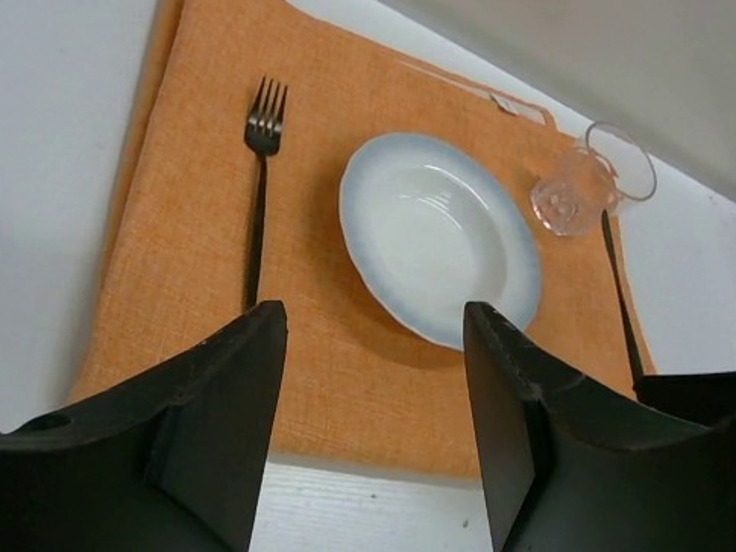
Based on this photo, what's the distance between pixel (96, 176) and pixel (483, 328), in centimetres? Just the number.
31.7
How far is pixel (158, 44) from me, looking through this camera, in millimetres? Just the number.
418
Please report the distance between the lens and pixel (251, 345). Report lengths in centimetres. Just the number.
11.9
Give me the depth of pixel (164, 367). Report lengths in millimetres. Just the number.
102
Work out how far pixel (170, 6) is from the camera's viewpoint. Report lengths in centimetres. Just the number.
43.9
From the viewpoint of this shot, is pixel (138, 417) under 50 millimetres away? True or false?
False.
